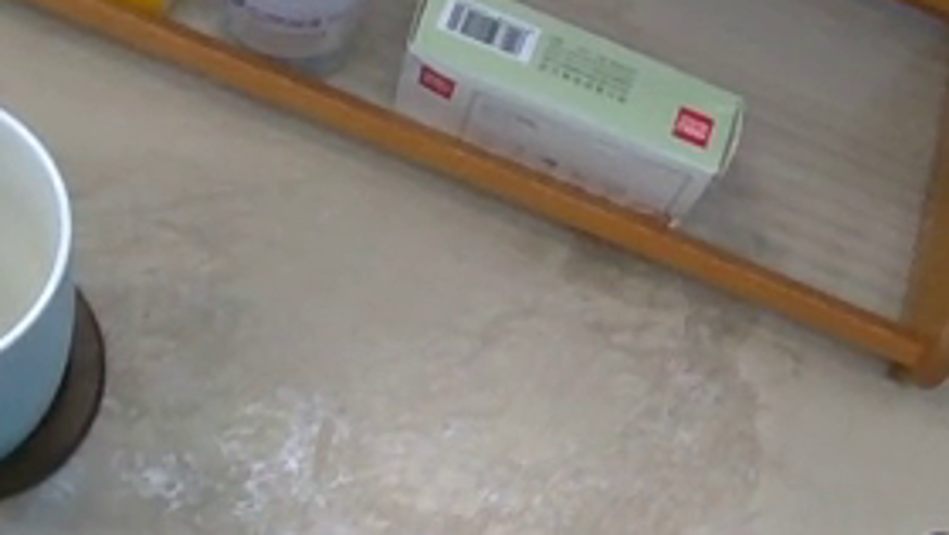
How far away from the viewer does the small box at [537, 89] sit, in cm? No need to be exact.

44 centimeters

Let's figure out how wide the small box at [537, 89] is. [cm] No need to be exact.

5 centimeters

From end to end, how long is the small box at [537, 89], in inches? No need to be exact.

4 inches

